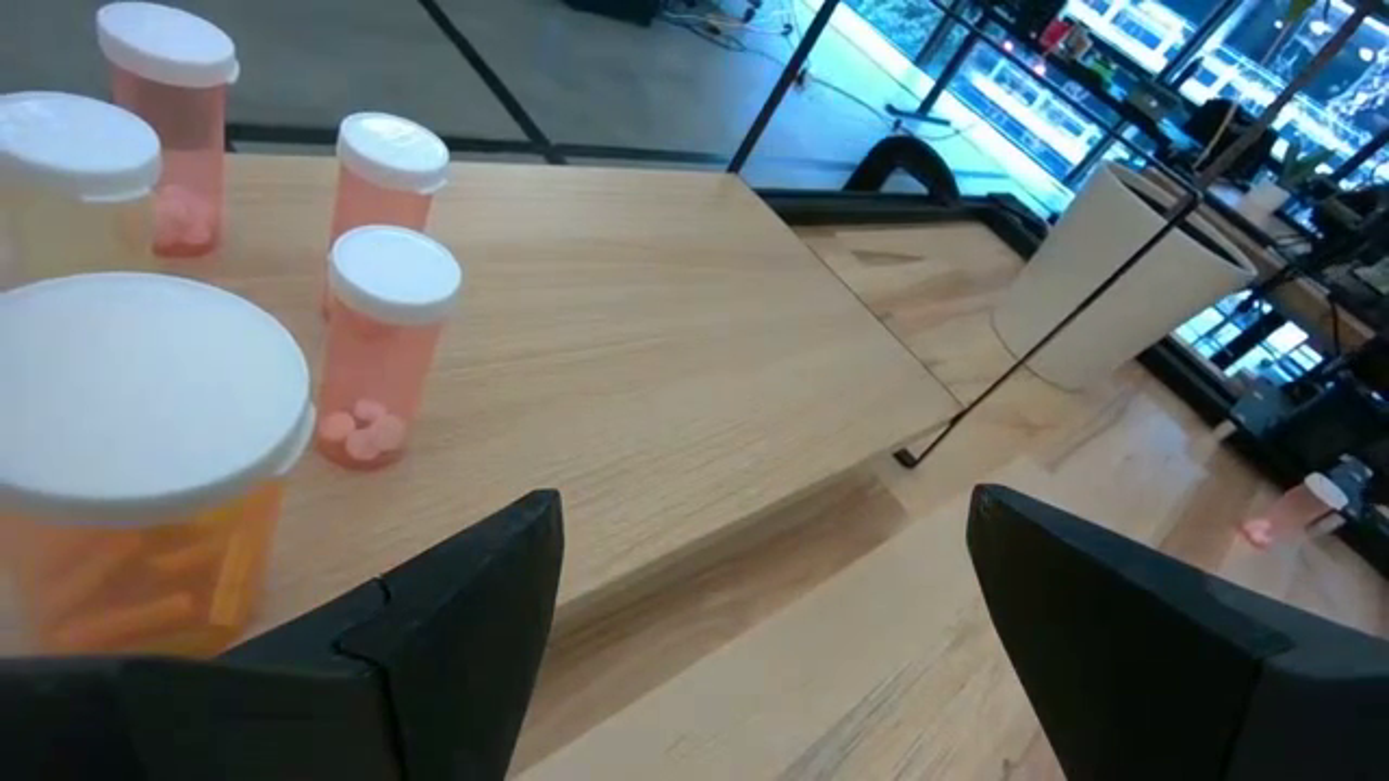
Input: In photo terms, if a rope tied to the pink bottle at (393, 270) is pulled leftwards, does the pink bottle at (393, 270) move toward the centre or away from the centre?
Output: away from the centre
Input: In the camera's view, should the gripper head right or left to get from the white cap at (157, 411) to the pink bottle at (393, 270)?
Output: right
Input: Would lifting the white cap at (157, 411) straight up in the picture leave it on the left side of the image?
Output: yes
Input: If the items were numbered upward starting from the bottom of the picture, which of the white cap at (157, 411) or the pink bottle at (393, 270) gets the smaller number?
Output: the white cap
